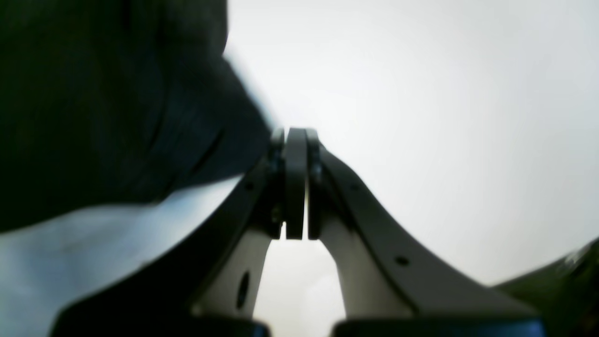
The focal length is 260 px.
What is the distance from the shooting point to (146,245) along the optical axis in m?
0.177

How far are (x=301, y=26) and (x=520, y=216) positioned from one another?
0.950 feet

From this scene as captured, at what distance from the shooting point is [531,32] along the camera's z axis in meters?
0.251

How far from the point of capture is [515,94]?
25.2 centimetres

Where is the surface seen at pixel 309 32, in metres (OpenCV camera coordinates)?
(0.007, -0.103, 0.193)

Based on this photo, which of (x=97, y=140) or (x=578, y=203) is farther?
(x=578, y=203)

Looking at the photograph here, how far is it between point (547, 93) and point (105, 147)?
0.400 m

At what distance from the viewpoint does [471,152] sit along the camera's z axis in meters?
0.243

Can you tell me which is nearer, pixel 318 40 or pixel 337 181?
pixel 337 181

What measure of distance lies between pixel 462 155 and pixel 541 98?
0.115m

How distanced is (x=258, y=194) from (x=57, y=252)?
0.178m

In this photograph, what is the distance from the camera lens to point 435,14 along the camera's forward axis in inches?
8.70

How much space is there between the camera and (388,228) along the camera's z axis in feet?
0.218

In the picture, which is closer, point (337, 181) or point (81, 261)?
point (337, 181)

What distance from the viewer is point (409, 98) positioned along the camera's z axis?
0.220 metres

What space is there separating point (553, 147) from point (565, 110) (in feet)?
0.141

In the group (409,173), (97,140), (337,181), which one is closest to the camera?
(337,181)

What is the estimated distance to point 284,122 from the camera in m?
0.195

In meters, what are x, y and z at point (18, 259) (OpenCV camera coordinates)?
(-0.183, 0.059, 0.162)

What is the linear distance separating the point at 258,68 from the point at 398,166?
14.1 cm

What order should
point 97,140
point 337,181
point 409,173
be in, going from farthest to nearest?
point 409,173
point 97,140
point 337,181

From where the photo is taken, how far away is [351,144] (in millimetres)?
211

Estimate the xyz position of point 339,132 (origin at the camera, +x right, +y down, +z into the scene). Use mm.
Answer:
(32, -30, 207)
